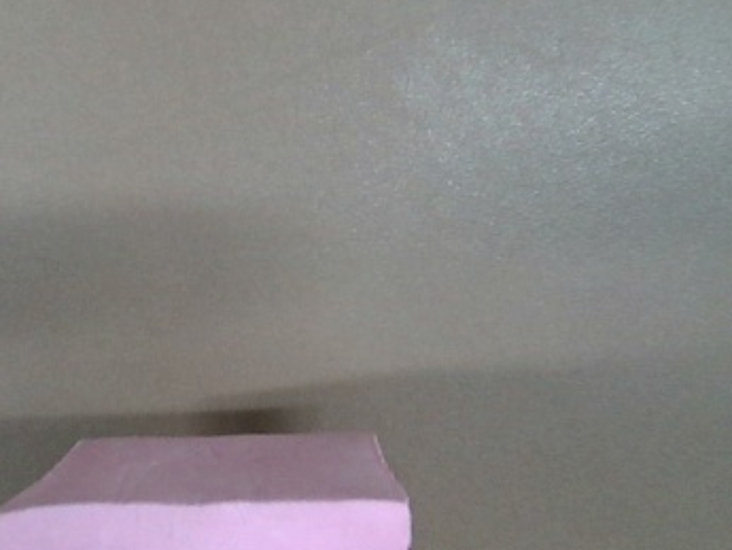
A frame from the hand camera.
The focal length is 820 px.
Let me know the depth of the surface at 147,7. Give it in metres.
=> 0.199
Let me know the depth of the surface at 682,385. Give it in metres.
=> 0.229
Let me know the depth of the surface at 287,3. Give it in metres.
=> 0.204
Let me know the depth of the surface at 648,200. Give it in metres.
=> 0.222
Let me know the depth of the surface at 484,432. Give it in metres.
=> 0.222
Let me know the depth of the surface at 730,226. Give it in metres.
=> 0.226
